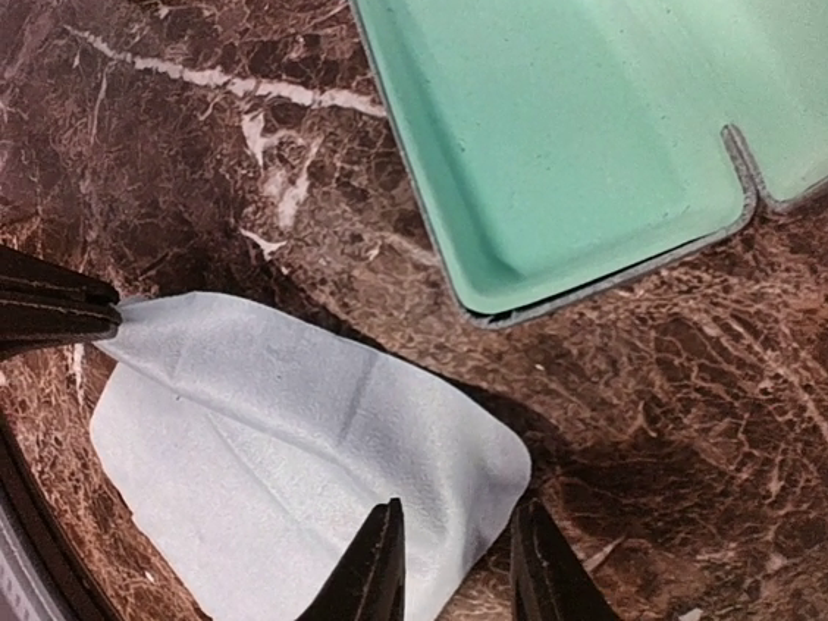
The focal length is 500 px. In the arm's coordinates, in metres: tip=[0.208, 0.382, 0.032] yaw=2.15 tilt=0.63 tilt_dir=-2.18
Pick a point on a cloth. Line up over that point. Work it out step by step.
Cloth: pixel (253, 430)
Spot straight below the gripper: (477, 499)
Offset right in the picture ≈ -0.067 m
Offset up in the picture ≈ 0.011 m
Picture right, in the arm's axes = (cos(yaw), sin(yaw)) = (cos(2.15), sin(2.15)) = (-0.547, 0.837)
Picture up, in the arm's axes = (-sin(yaw), cos(yaw)) = (-0.837, -0.547)
Move = offset right × picture right + offset up × picture up = -0.067 × (-0.547, 0.837) + 0.011 × (-0.837, -0.547) = (0.027, -0.062) m
Goal = tip + move = (0.208, 0.382) + (0.027, -0.062) = (0.235, 0.320) m
Distance to move = √(0.027² + (-0.062)²) = 0.068 m
Lined up before the move (within 0.02 m)? 0.068 ≥ 0.02, so no
